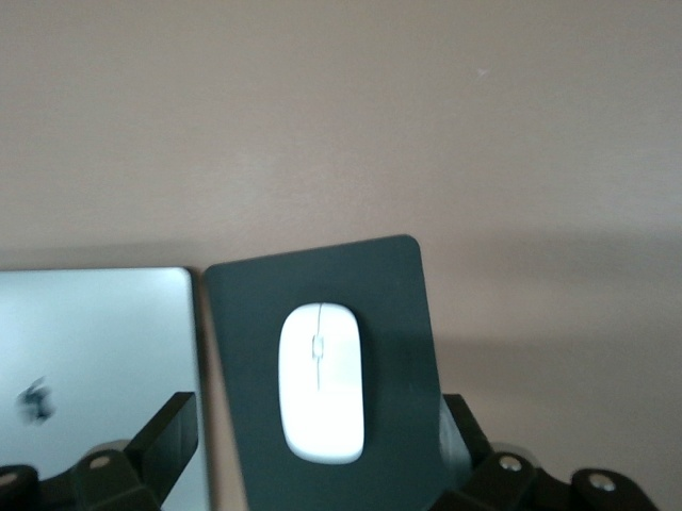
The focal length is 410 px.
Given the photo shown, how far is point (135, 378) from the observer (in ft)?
1.051

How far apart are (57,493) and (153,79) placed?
292mm

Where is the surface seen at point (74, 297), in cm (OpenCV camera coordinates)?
(-21.6, 3.0, 32.7)

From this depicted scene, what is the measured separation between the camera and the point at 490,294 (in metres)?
0.275

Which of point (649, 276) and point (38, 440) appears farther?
point (38, 440)

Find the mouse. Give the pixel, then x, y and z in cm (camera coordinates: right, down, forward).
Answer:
[321,381], at (-1.5, 8.1, 27.7)

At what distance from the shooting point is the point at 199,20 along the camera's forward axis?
0.973 ft

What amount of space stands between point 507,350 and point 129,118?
1.064 feet

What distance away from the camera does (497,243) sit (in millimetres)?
271

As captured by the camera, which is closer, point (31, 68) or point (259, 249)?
point (259, 249)

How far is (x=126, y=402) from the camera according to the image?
0.324m

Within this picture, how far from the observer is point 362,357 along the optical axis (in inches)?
11.59

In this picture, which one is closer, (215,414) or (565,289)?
(565,289)

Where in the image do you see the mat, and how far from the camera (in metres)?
(246, 352), 0.312 metres

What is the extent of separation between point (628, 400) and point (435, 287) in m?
0.142

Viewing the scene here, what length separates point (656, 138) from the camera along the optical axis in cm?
24.9

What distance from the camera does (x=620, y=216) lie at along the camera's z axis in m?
0.256

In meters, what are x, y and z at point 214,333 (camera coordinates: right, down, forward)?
(-0.099, 0.056, 0.315)

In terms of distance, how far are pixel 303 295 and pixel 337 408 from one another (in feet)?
0.267
